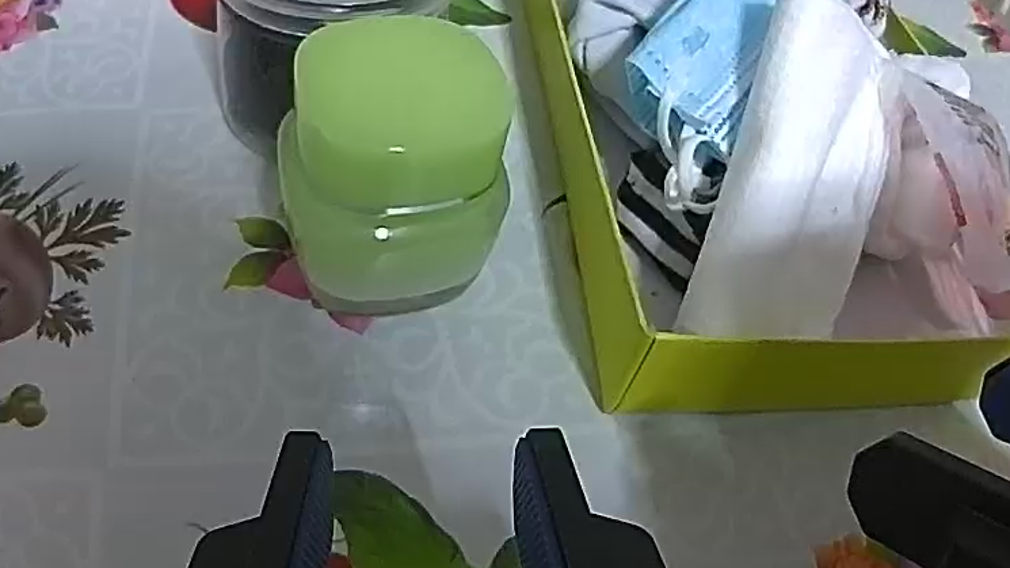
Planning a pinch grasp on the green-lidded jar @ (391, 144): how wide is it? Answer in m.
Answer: It's about 0.051 metres across.
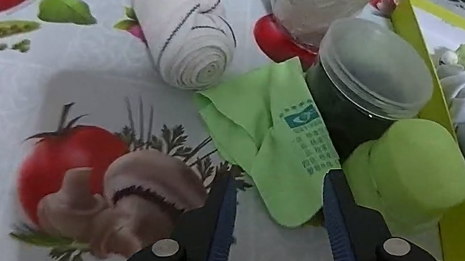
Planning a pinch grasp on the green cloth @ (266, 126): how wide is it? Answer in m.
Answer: It's about 0.051 metres across.
